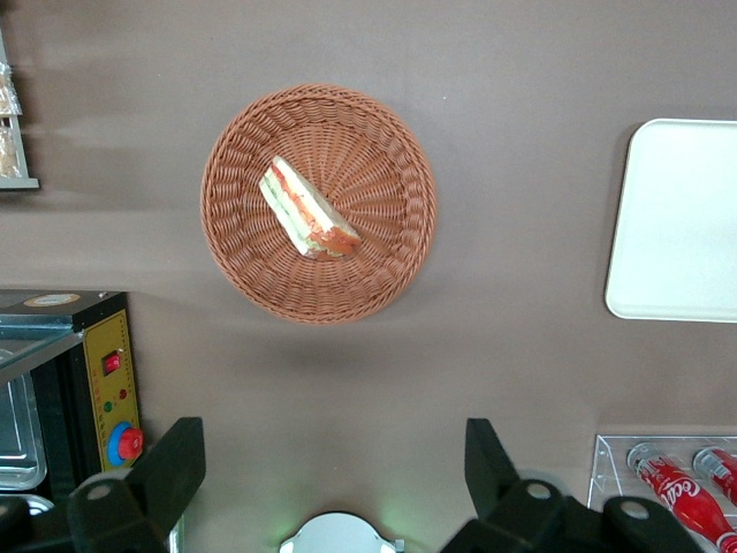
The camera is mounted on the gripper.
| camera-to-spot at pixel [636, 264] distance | 0.61m. |
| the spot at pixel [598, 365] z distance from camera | 0.65m. |
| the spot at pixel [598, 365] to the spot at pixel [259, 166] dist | 0.55m. |
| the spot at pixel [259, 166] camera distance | 0.58m. |
